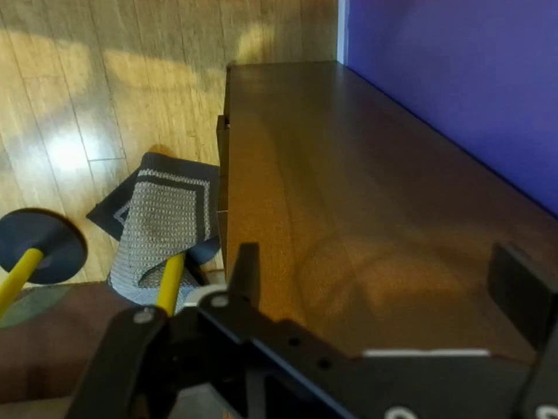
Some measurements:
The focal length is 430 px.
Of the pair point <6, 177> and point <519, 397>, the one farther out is point <6, 177>.
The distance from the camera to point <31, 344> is 2.17 m.
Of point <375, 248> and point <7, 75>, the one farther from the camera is point <7, 75>.
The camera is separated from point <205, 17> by 1.45 m.
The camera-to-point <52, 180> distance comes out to 1.70 m.
